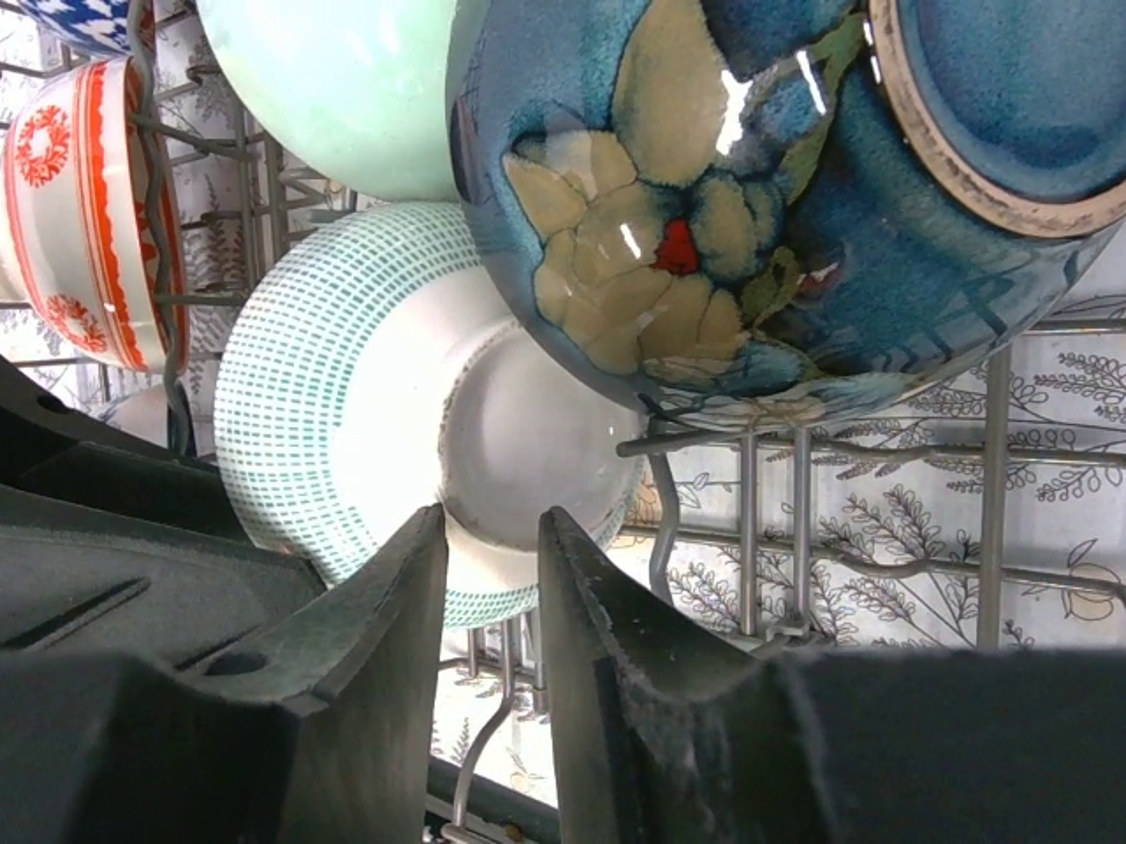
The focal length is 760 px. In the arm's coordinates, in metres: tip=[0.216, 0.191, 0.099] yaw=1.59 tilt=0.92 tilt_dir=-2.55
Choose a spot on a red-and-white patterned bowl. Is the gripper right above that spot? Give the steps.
Red-and-white patterned bowl: pixel (74, 162)
Where the gripper would land: (514, 515)
Error right in the image ≈ -0.155 m
Error up in the image ≈ 0.089 m
Image right, in the arm's axes = (cos(yaw), sin(yaw)) = (cos(1.59), sin(1.59)) = (-0.019, 1.000)
Image up, in the arm's axes = (-sin(yaw), cos(yaw)) = (-1.000, -0.019)
Move = error right × image right + error up × image up = -0.155 × (-0.019, 1.000) + 0.089 × (-1.000, -0.019) = (-0.086, -0.157) m
New position = tip + move = (0.216, 0.191) + (-0.086, -0.157) = (0.130, 0.034) m
Length of the move = √((-0.086)² + (-0.157)²) = 0.179 m
Lined up (within 0.02 m)? 0.179 ≥ 0.02, so no
